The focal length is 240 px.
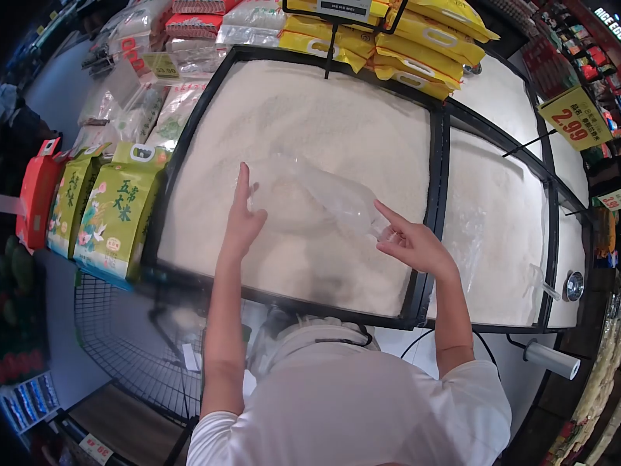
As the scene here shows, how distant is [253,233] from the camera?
390mm

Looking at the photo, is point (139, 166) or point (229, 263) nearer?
point (229, 263)

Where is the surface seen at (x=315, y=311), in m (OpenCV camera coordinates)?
(0.012, 0.197, 0.576)

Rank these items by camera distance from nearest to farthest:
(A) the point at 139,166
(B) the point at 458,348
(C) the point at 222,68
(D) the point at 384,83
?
(B) the point at 458,348, (A) the point at 139,166, (C) the point at 222,68, (D) the point at 384,83

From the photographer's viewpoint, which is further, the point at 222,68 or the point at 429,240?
the point at 222,68

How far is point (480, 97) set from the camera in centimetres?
82.2

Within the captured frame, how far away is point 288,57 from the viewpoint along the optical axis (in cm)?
68.3

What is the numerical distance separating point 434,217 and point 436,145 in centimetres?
25.2

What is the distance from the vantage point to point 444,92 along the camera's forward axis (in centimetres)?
67.5

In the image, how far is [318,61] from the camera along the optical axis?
67.4 cm

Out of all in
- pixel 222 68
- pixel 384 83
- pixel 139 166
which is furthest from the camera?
pixel 384 83

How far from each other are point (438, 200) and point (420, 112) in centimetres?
37.2

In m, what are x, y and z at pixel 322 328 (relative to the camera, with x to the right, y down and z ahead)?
(0.023, 0.205, 0.486)

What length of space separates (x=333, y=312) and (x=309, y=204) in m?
0.280

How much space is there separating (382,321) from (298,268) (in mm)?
270

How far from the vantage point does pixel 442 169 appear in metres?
0.667

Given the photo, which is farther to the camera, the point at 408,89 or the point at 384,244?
the point at 408,89

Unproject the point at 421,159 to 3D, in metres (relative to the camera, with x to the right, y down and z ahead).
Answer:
(0.360, -0.246, 0.700)

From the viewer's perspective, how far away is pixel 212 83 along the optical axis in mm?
647

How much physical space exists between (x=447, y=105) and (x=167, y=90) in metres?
1.172

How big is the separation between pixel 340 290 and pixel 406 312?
0.213 metres

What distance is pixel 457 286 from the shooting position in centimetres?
33.7

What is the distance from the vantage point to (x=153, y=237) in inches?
22.71
